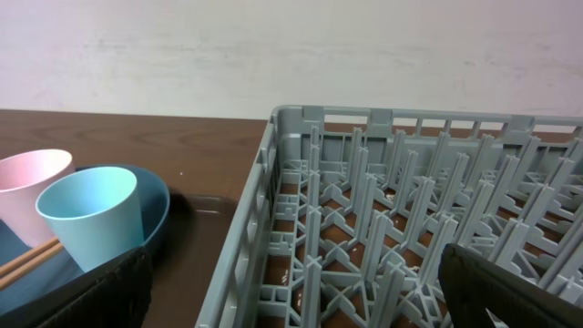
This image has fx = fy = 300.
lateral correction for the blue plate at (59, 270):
22.5 centimeters left
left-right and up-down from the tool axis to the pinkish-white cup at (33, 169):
27.4 centimeters left and 6.5 centimeters down
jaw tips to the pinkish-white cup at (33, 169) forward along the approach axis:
20.7 centimeters
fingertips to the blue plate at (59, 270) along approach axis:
14.3 centimeters
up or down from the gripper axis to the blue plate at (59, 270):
down
